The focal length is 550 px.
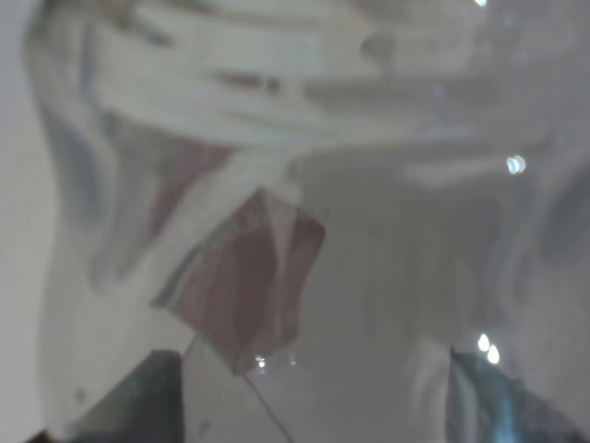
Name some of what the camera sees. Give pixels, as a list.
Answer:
- clear bottle (369, 232)

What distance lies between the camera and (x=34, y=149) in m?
0.247
